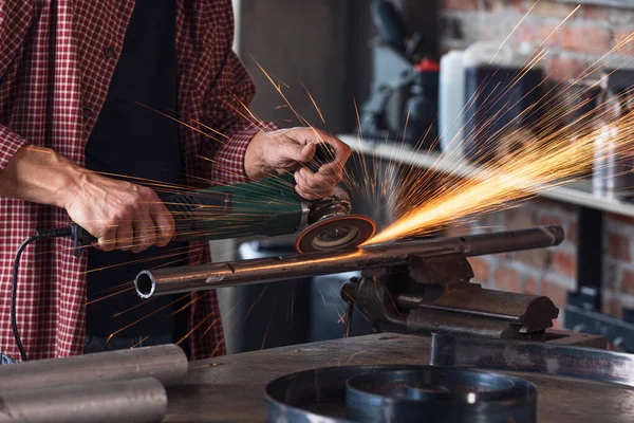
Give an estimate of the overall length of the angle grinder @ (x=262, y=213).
around 0.43 metres
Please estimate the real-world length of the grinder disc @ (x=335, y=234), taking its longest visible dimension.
around 0.12 metres
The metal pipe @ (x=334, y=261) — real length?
around 0.59 metres
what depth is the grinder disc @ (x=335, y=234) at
around 2.26 metres
